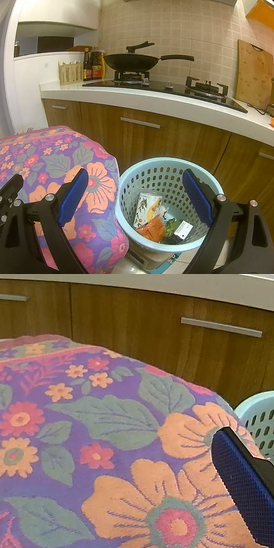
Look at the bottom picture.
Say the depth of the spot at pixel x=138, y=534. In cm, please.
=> ~17.3 centimetres.
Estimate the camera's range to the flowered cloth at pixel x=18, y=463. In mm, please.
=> ~211 millimetres.
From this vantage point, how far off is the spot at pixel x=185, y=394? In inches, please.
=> ~11.7 inches.
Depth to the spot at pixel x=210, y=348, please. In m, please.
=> ~0.488 metres.
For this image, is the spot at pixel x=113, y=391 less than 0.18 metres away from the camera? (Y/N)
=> N.
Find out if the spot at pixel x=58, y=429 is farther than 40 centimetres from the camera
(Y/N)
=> N.
